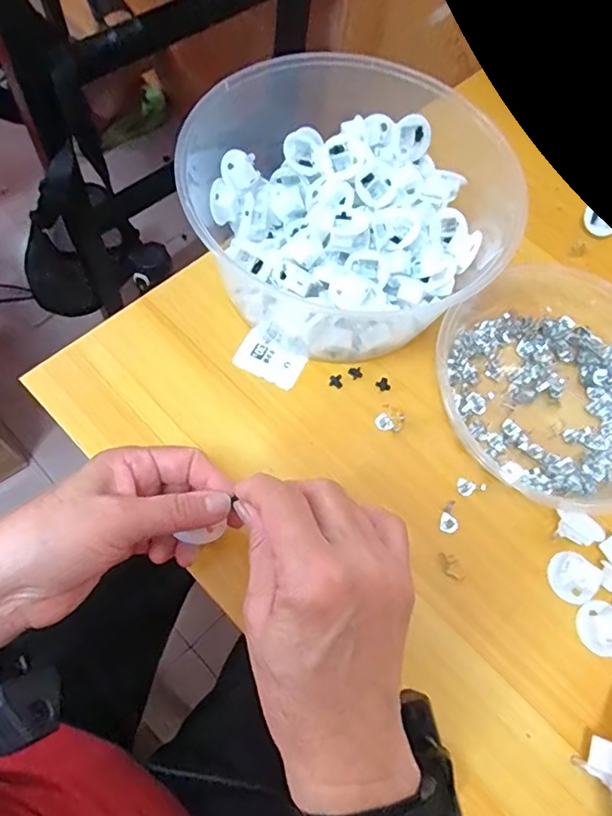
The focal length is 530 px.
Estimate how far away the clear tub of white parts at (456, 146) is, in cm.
40.1
